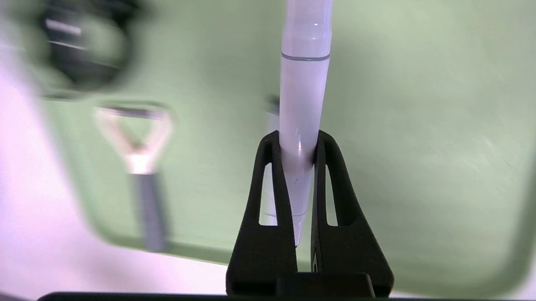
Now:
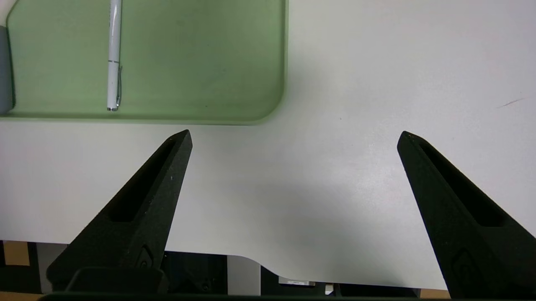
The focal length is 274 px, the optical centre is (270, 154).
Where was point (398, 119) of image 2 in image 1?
out of view
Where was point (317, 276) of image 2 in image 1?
out of view
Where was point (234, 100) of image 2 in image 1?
[423, 257]
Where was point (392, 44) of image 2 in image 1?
out of view
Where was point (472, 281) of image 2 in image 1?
on the gripper
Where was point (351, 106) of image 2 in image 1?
out of view
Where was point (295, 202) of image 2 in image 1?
out of view
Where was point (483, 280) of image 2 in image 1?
on the gripper
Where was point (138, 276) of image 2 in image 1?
on the gripper
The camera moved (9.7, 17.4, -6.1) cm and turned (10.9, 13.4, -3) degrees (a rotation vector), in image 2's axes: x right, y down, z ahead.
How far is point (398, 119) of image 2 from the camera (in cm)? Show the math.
Same point in image 1: out of view, so can't triangulate
Depth by eye ~ 25.7 cm
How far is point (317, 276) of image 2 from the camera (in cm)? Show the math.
Same point in image 1: out of view, so can't triangulate
Depth by eye ~ 28.9 cm
